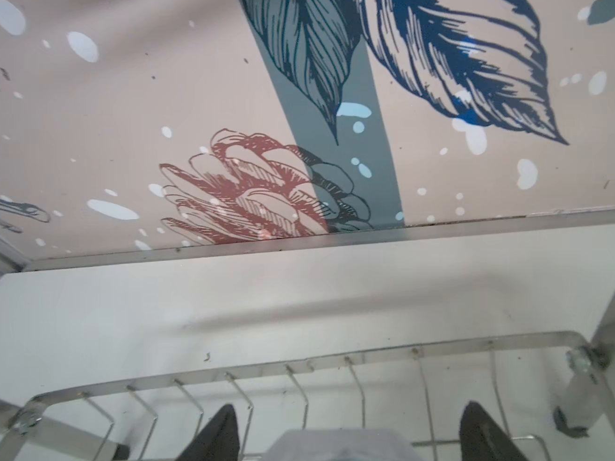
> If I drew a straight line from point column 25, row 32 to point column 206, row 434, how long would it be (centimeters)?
around 36.8 cm
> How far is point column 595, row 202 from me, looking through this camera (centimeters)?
around 24.6 cm
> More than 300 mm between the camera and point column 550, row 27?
no
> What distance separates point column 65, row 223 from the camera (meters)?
around 0.493 m
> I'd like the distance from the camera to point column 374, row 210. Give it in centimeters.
around 32.7 cm
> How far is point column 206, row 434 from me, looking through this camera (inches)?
around 3.2 in
